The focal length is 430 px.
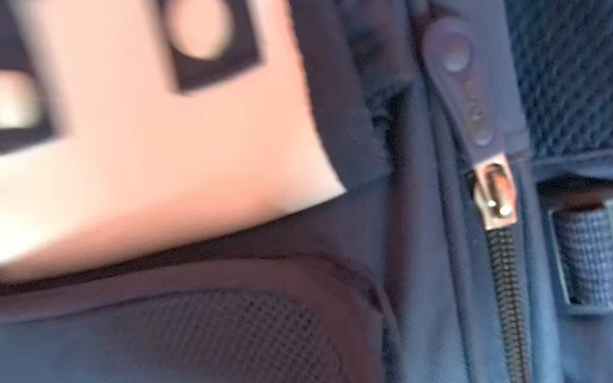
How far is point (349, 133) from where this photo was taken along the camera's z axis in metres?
0.093

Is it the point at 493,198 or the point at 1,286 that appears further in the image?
the point at 1,286

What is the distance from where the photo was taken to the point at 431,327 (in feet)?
0.305

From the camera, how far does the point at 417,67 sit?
0.291ft

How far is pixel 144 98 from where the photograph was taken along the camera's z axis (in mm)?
106

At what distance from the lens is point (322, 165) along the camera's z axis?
0.314 ft

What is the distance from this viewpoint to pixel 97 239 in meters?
0.114

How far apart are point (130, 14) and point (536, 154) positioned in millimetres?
98

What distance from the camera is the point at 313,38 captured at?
92 millimetres

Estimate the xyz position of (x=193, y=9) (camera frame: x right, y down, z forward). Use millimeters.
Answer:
(-23, -36, 99)

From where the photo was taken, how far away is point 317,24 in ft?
0.301

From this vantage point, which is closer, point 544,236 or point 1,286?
point 544,236

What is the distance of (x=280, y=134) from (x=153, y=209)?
0.036 meters

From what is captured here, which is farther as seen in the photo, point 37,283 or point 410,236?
point 37,283

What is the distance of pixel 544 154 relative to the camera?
95 millimetres

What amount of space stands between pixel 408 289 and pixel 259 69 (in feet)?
0.183

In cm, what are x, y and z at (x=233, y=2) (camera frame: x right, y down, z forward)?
(-1.4, -3.7, 9.5)

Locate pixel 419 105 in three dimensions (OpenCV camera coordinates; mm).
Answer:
(25, -17, 90)

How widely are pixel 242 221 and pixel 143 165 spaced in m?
0.026

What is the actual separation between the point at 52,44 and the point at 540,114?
0.114 metres
